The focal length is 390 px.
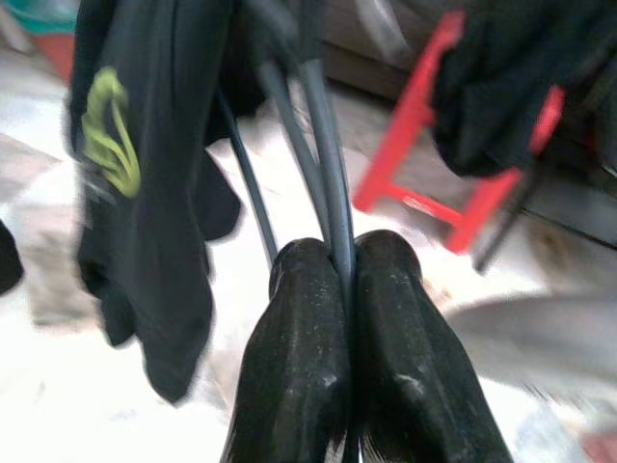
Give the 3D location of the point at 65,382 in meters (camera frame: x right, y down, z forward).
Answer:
(-0.493, 0.301, 0.770)

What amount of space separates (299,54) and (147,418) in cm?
84.7

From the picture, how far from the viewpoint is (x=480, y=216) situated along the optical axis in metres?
0.89

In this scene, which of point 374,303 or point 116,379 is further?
point 116,379

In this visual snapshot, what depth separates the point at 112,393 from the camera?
77.0 centimetres

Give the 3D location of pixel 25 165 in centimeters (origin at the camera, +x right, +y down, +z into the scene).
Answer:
(-74.8, -17.0, 100.6)

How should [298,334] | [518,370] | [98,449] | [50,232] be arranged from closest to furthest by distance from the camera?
[298,334], [518,370], [98,449], [50,232]

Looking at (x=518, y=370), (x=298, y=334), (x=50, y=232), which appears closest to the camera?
(x=298, y=334)

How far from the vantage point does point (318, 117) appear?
0.08m

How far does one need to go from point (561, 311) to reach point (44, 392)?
2.903 ft

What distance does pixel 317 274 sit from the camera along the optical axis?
7.3cm

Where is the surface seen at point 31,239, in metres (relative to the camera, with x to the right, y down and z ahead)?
(-0.663, 0.021, 0.910)

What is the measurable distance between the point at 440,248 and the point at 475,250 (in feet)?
0.31

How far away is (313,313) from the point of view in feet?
0.21

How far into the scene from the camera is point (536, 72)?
590 millimetres

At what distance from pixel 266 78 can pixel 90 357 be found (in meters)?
0.88

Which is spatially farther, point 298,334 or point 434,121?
point 434,121

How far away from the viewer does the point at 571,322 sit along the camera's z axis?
12.75 inches

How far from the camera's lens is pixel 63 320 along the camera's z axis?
831mm

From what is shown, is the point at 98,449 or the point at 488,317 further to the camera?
the point at 98,449

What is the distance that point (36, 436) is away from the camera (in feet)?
2.36

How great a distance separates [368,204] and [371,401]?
1.02m

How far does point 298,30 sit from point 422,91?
815 mm
